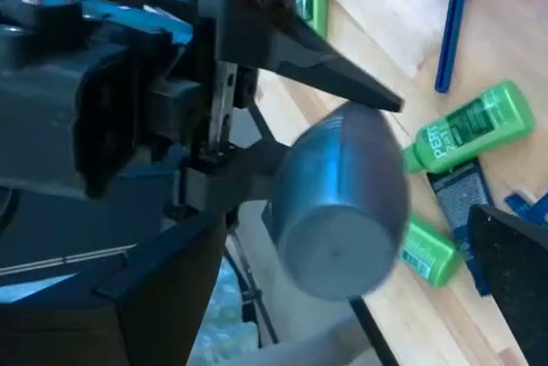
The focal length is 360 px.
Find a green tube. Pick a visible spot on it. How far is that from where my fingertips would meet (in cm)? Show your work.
Where the fingertips would meet: at (354, 225), depth ≈ 10.9 cm
Green tube: at (494, 120), depth ≈ 23.3 cm
Forward = object depth − fingertip depth = 23.3 − 10.9 = 12.4 cm
Right of the fingertips ≈ 10.2 cm
Down from the fingertips ≈ -4.7 cm
Distance = √(forward² + right² + down²) = √(12.4² + 10.2² + (-4.7)²) = 16.7 cm
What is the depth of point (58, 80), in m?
0.107
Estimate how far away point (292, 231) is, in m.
0.093
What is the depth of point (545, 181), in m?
0.234
